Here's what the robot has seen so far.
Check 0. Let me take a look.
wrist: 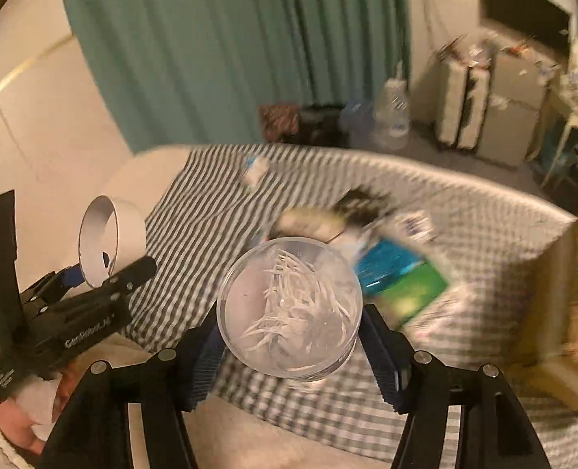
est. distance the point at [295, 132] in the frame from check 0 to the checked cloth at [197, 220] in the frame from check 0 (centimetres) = 135
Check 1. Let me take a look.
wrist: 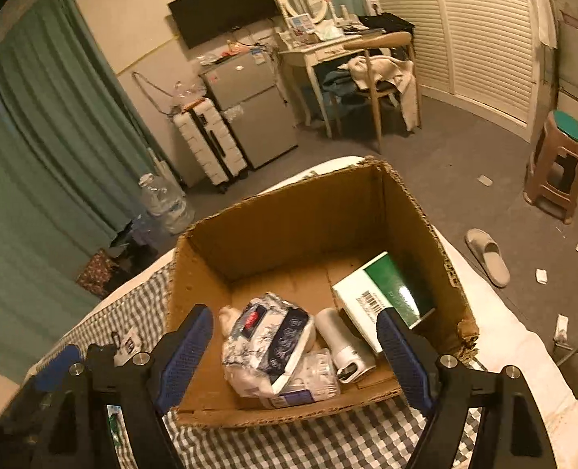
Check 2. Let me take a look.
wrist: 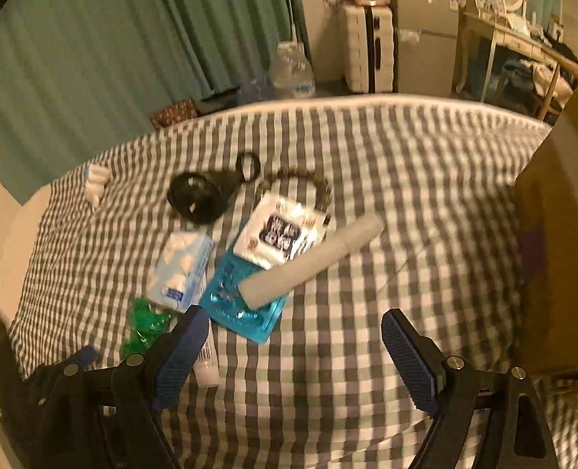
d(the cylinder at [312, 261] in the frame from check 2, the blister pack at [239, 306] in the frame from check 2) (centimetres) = 7
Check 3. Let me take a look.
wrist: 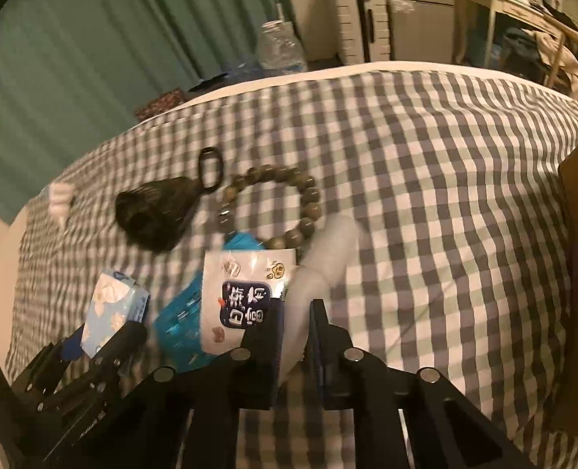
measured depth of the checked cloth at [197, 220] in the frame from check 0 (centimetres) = 50
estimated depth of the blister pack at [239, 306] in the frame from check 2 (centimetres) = 19
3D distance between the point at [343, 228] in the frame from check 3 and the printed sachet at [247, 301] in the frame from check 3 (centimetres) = 7
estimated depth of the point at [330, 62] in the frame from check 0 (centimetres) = 164
